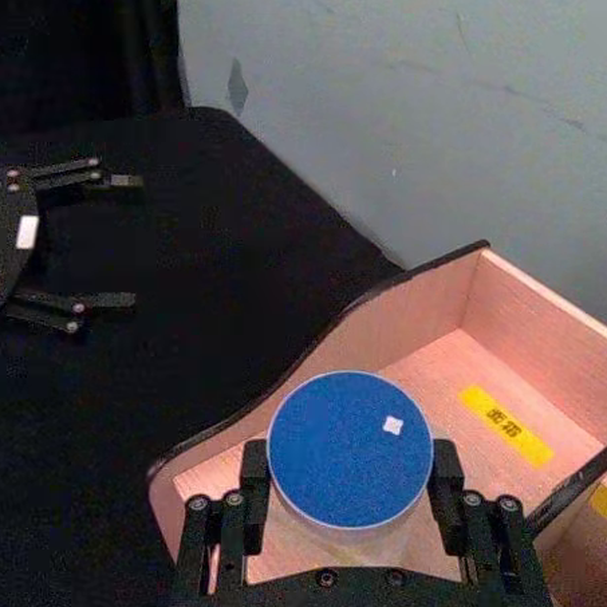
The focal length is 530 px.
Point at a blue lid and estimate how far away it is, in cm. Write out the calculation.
Location: (347, 448)
Edge pixels: (267, 449), (433, 449)
Size in pixels = 433 - 267 = 166 px
Physical size ≈ 4.7 cm
Distance from the camera = focal length · physical size / size in pixels = 530 · 4.7 / 166 = 15.0 cm
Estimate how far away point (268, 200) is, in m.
0.57
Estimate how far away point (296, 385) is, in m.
0.24
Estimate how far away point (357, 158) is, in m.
0.50
